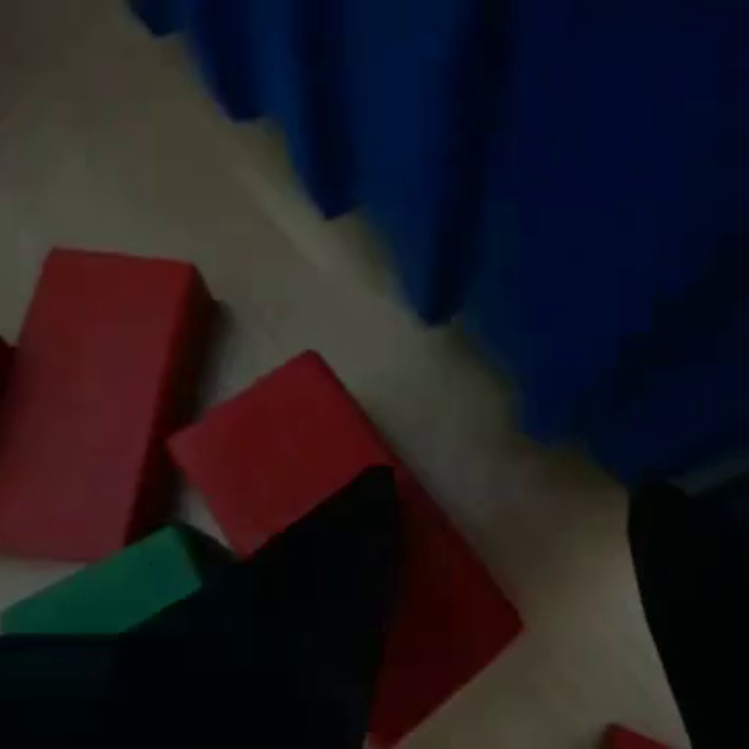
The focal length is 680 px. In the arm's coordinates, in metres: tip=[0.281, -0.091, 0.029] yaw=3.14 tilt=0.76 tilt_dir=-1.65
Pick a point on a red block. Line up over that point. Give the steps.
Red block: pixel (308, 446)
Where the gripper would land: (494, 530)
Error right in the picture ≈ -0.035 m
Error up in the picture ≈ 0.009 m
Picture right, in the arm's axes = (cos(yaw), sin(yaw)) = (cos(3.14), sin(3.14)) = (-1.000, 0.002)
Picture up, in the arm's axes = (-sin(yaw), cos(yaw)) = (-0.002, -1.000)
Move = error right × picture right + error up × picture up = -0.035 × (-1.000, 0.002) + 0.009 × (-0.002, -1.000) = (0.035, -0.009) m
Goal = tip + move = (0.281, -0.091) + (0.035, -0.009) = (0.316, -0.100) m
Distance to move = √(0.035² + (-0.009)²) = 0.036 m
Lined up already (within 0.02 m)? 0.036 ≥ 0.02, so no
